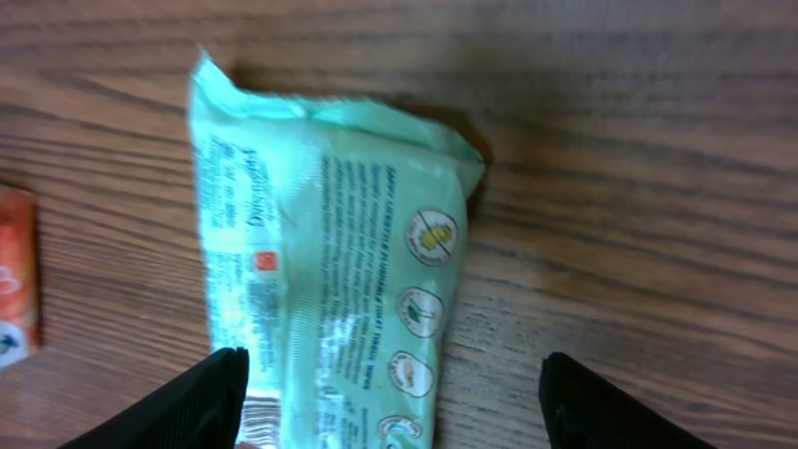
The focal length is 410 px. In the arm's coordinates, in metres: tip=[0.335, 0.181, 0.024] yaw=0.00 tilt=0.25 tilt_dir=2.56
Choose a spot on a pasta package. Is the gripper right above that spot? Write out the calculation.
Pasta package: pixel (339, 178)
Spot straight below the gripper: (409, 329)
Error right in the image ≈ -0.018 m
Error up in the image ≈ 0.042 m
Image right, in the arm's axes = (cos(yaw), sin(yaw)) = (cos(0.00), sin(0.00)) = (1.000, 0.000)
Image up, in the arm's axes = (-sin(yaw), cos(yaw)) = (0.000, 1.000)
Move = error right * image right + error up * image up = -0.018 * (1.000, 0.000) + 0.042 * (0.000, 1.000) = (-0.018, 0.042) m
Target = tip + move = (0.335, 0.181) + (-0.018, 0.042) = (0.317, 0.223) m
Distance to move = sqrt((-0.018)^2 + 0.042^2) = 0.046 m
Lined up (within 0.02 m)? 0.046 >= 0.02, so no
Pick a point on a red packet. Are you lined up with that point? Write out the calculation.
Red packet: pixel (18, 349)
Spot straight below the gripper: (409, 329)
Error right in the image ≈ -0.164 m
Error up in the image ≈ -0.036 m
Image right, in the arm's axes = (cos(yaw), sin(yaw)) = (cos(0.00), sin(0.00)) = (1.000, 0.000)
Image up, in the arm's axes = (-sin(yaw), cos(yaw)) = (0.000, 1.000)
Move = error right * image right + error up * image up = -0.164 * (1.000, 0.000) + (-0.036) * (0.000, 1.000) = (-0.164, -0.036) m
Target = tip + move = (0.335, 0.181) + (-0.164, -0.036) = (0.171, 0.145) m
Distance to move = sqrt((-0.164)^2 + (-0.036)^2) = 0.168 m
Lined up (within 0.02 m)? 0.168 >= 0.02, so no
